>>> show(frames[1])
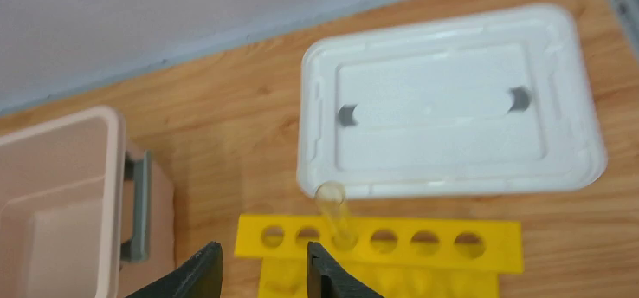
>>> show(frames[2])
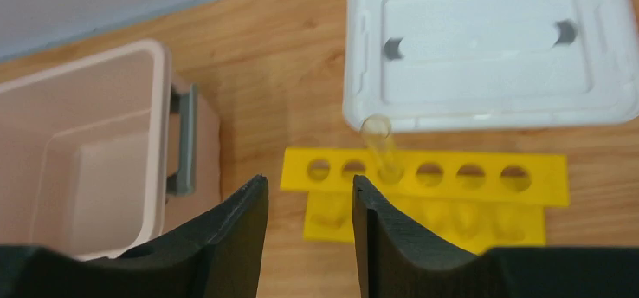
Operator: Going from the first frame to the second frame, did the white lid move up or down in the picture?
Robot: up
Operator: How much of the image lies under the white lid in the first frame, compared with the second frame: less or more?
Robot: less
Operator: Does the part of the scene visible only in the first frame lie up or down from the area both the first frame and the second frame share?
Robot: up
